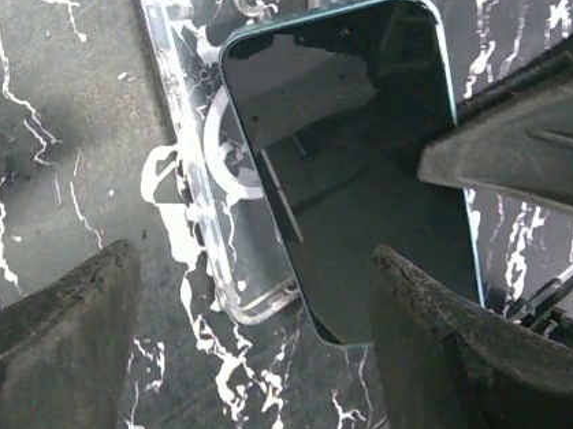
Is the camera more than 12 centimetres away from the spot at [328, 59]?
yes
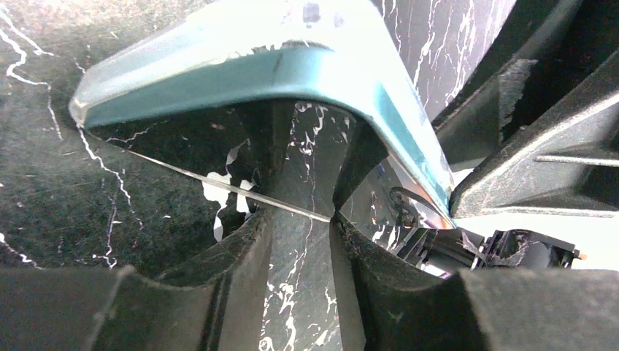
Is the camera more than 3.9 centimetres away from the spot at [390, 104]?
yes
